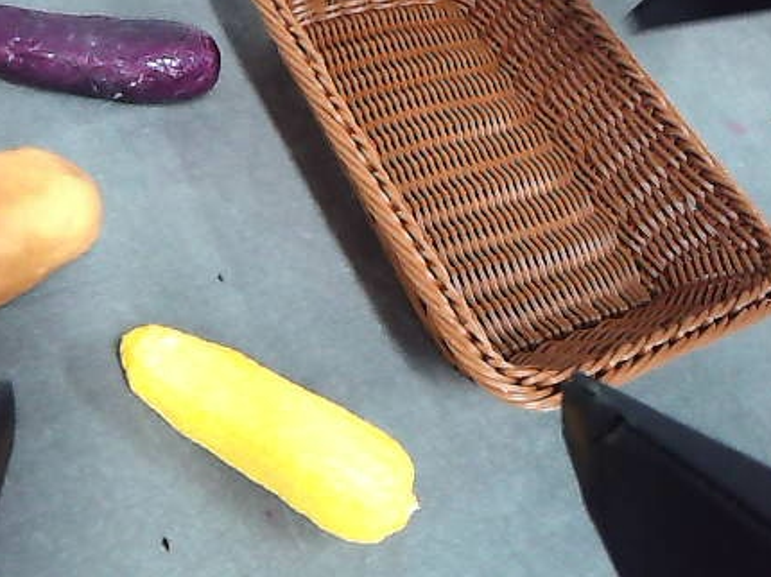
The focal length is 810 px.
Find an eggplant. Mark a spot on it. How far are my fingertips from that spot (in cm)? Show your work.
Where the fingertips would meet: pixel (291, 403), depth ≈ 13.3 cm
Eggplant: pixel (81, 54), depth ≈ 40.5 cm
Forward = object depth - fingertip depth = 40.5 - 13.3 = 27.2 cm
Right of the fingertips ≈ -10.4 cm
Down from the fingertips ≈ -11.9 cm
Straight-line distance = sqrt(forward^2 + right^2 + down^2) = sqrt(27.2^2 + (-10.4)^2 + (-11.9)^2) = 31.5 cm
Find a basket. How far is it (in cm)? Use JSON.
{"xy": [558, 221], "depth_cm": 44.7}
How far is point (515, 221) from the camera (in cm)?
44.1
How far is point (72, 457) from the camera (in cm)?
32.7
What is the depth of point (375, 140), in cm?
45.0
